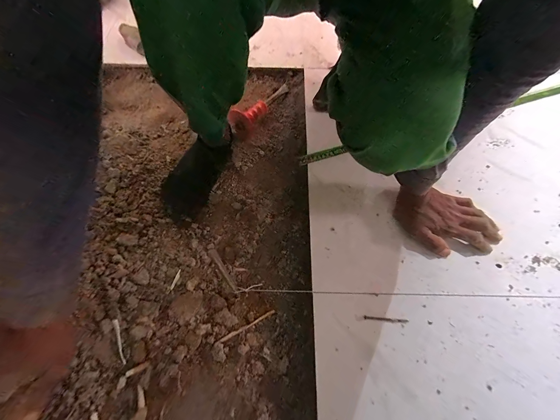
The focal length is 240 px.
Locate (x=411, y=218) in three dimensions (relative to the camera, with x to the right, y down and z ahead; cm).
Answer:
(25.6, 1.7, 46.7)

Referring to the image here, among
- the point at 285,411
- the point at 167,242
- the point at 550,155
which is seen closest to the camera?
the point at 285,411

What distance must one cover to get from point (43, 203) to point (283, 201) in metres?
0.439

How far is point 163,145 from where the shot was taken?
598mm

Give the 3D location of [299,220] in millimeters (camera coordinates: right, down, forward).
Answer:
(40, 23, 502)

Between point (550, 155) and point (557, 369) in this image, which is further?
point (550, 155)

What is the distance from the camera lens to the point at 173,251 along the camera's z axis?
0.487 m

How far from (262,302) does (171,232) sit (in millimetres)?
239

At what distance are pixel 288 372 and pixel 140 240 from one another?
14.66 inches

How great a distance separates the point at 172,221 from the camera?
51.3cm

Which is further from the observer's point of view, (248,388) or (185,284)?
(185,284)

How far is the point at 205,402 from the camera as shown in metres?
0.371

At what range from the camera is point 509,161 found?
21.98 inches

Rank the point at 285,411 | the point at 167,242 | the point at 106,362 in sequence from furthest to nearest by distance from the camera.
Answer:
the point at 167,242, the point at 106,362, the point at 285,411

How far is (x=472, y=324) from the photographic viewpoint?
0.399 m

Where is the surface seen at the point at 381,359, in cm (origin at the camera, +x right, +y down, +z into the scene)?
(15.8, 23.2, 37.3)

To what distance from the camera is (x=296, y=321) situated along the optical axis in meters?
0.407

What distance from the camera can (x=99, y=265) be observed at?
0.451 metres

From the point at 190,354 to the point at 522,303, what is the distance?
0.576 meters

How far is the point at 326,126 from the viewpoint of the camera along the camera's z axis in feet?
1.960

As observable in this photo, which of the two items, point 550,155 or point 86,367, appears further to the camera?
point 550,155

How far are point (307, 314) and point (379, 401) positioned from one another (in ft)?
0.502

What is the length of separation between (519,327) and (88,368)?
70.4cm
